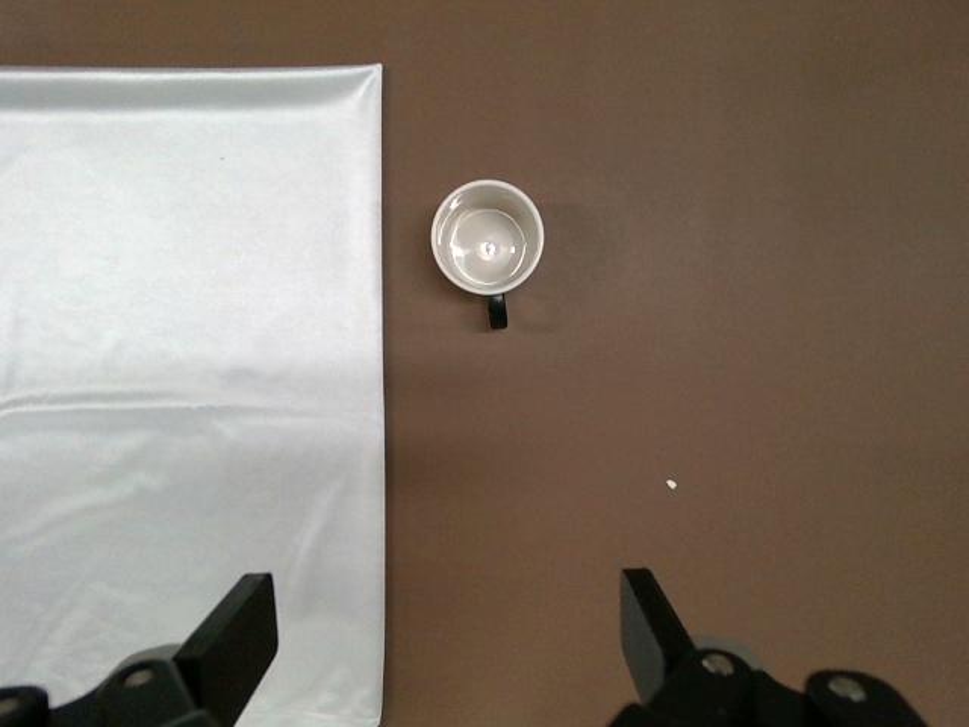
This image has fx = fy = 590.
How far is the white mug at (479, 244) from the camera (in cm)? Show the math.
True size ≈ 9.9 cm
Edges: (433, 222), (532, 271)
Size in the image = √((532 - 433)² + (271 - 222)²) = 110 px
Distance = focal length × true size / size in the image = 590 × 9.9 / 110 = 53.1 cm
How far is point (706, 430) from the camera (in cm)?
59.2
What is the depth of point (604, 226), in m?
0.57
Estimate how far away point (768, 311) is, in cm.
57.9
